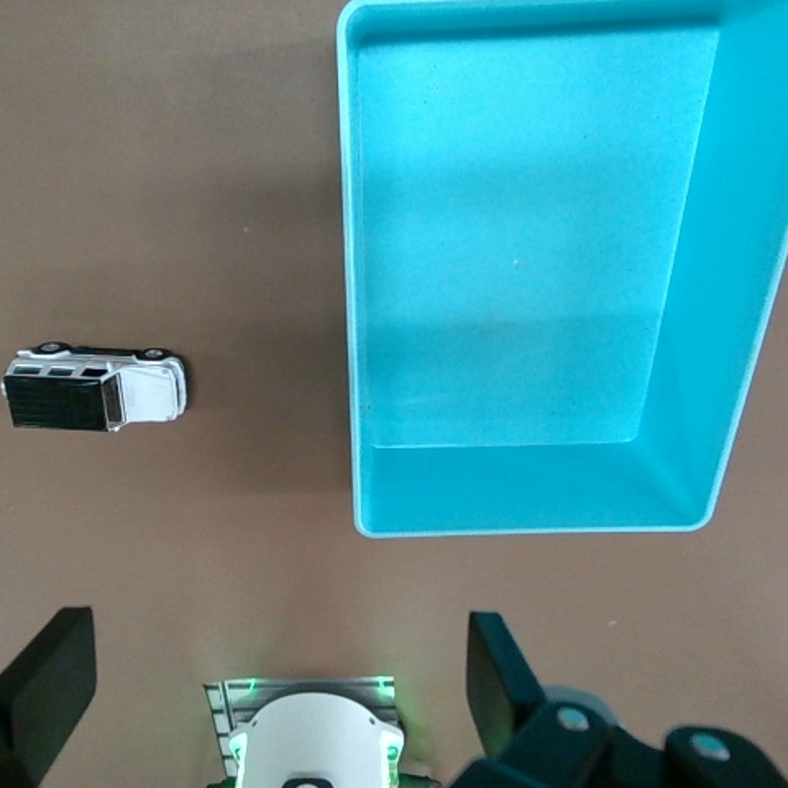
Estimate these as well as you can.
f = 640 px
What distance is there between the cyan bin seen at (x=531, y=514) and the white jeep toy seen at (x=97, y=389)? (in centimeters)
Straight line: 31.5 cm.
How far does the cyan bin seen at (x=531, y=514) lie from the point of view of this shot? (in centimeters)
Maybe 43.9 cm.
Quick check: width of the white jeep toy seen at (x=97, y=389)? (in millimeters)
Probably around 63 mm.
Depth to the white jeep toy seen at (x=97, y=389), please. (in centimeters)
Around 44.6 cm.
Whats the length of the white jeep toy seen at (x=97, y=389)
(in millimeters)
It's about 130 mm long.
